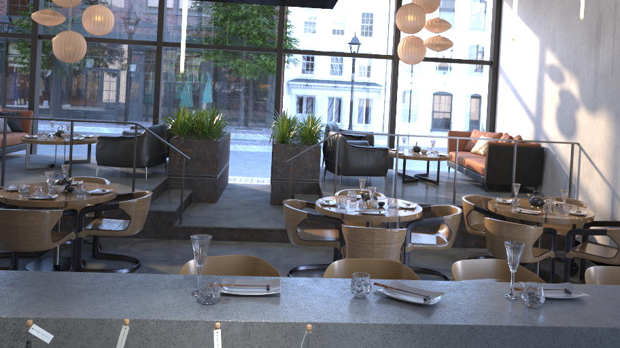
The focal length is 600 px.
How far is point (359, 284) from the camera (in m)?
2.413
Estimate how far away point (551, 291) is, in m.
2.591
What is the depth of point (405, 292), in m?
2.471
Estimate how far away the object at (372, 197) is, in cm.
592.4
